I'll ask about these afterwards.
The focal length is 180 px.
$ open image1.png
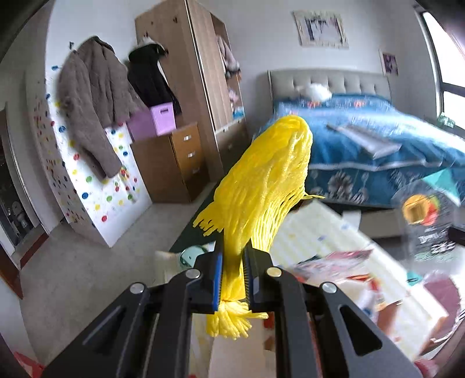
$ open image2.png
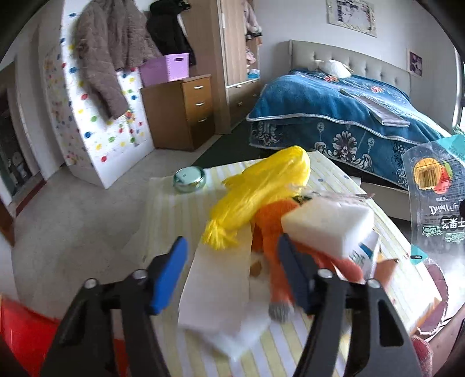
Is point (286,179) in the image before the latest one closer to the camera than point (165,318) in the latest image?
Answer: yep
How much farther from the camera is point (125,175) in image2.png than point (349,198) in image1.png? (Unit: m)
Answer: 0.685 metres
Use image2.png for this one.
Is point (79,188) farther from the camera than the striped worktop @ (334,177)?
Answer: yep
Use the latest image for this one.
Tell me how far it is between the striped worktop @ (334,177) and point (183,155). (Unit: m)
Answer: 1.190 metres
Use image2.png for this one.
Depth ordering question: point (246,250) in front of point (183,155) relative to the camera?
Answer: yep
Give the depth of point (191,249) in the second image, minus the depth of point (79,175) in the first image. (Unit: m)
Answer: -0.603 metres
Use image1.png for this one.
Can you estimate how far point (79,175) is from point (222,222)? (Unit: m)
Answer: 1.249 metres
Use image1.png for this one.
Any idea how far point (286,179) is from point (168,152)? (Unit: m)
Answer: 1.252 metres
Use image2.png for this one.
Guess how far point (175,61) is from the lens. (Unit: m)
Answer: 0.988 metres
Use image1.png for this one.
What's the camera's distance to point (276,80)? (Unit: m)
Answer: 1.908 metres
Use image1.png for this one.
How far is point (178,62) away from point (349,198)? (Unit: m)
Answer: 1.536 metres
